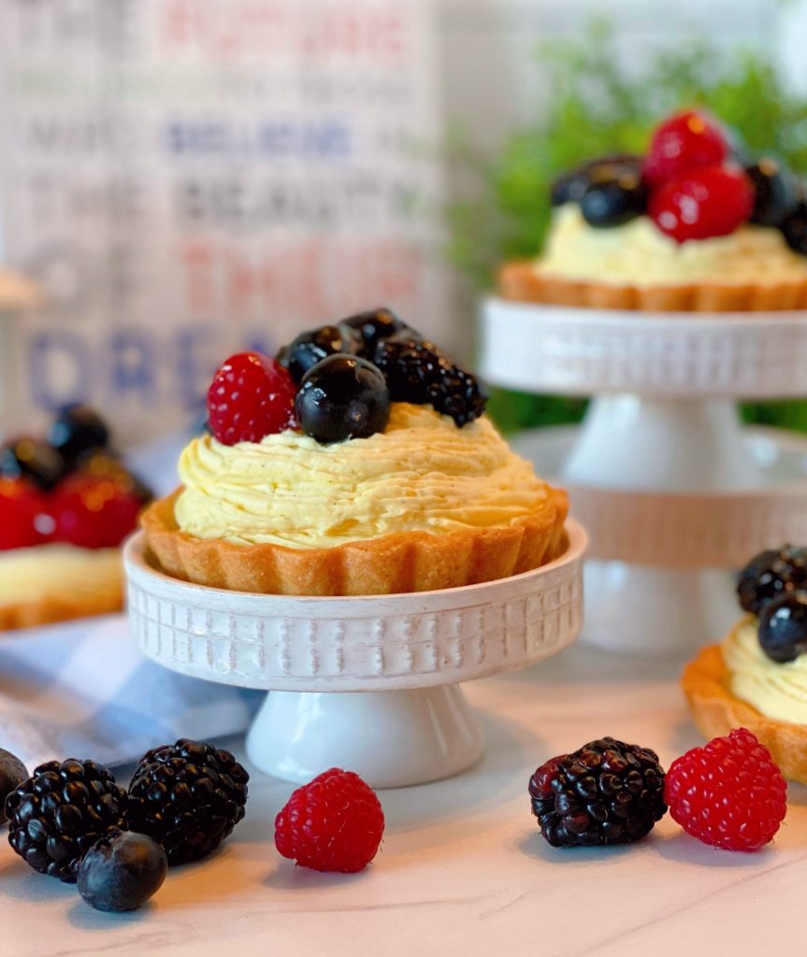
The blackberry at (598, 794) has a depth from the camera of 412mm.
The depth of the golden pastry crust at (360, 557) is 420mm.
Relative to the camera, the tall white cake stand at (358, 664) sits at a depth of 419mm.
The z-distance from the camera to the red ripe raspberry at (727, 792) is 409mm.
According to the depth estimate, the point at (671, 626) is 560mm from the camera.
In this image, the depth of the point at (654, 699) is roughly 514mm.
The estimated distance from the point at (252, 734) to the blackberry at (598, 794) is 96mm.
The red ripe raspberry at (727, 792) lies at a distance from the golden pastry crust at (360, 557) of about 88mm.
